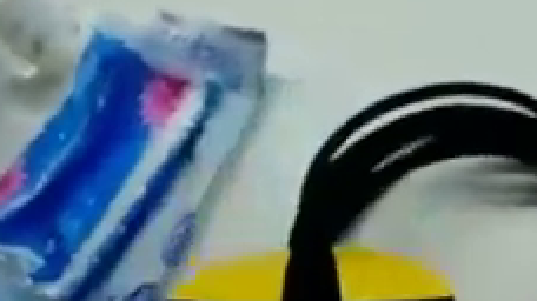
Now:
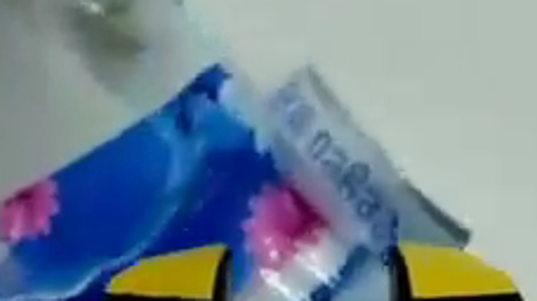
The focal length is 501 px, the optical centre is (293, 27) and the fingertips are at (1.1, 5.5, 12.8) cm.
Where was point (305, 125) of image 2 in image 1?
[164, 39]
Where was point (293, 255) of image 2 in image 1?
[172, 112]
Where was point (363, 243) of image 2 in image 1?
[212, 79]
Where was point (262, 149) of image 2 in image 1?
[135, 52]
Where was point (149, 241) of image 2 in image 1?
[77, 139]
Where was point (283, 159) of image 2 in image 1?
[154, 61]
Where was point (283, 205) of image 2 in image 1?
[160, 88]
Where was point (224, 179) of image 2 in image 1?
[114, 77]
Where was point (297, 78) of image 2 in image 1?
[159, 13]
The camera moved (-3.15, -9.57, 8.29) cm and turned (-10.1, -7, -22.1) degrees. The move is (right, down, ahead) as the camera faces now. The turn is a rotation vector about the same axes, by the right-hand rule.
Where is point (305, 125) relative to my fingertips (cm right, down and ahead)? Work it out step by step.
In image 1: (164, 39)
Lens distortion: small
Without the rotation = (164, 39) rotated by (10.1, 7, 22.1) degrees = (246, -85)
Disparity in y = -85 - 125 = -210 px
Pixels from centre = -85 - 27 = -112 px
Depth = (focal length · move down - pixels from centre · move ahead) / disparity = (501 · (-9.57) - (-112) · 8.29) / (-210) = (-4794.57 - (-928.48)) / (-210) = -3866.09 / (-210) = 18.4 cm
Right of the camera = (x - centre x) · depth / focal length = (305 - 293) · 18.4 / 501 = 0.4 cm
Down from the camera = (y - centre y) · depth / focal length = (125 - 27) · 18.4 / 501 = 3.6 cm
From the fingertips = (right, down, depth) - fingertips = (0.4, 3.6, 18.4) - (1.1, 5.5, 12.8) = (-0.7, -1.9, 5.6) cm
Between the fingers? no
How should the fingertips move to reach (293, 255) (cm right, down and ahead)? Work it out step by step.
In image 1: (172, 112)
Lens distortion: significant, but it mostly cancels in the depth
Without the rotation = (172, 112) rotated by (10.1, 7, 22.1) degrees = (229, -15)
Disparity in y = -15 - 255 = -270 px
Pixels from centre = -15 - 27 = -42 px
Depth = (focal length · move down - pixels from centre · move ahead) / disparity = (501 · (-9.57) - (-42) · 8.29) / (-270) = (-4794.57 - (-348.18)) / (-270) = -4446.39 / (-270) = 16.5 cm
Right of the camera ≈ 0.0 cm
Down from the camera ≈ 8.1 cm
From the fingertips = (right, down, depth) - fingertips = (0.0, 8.1, 16.5) - (1.1, 5.5, 12.8) = (-1.1, 2.6, 3.7) cm
Between the fingers? no
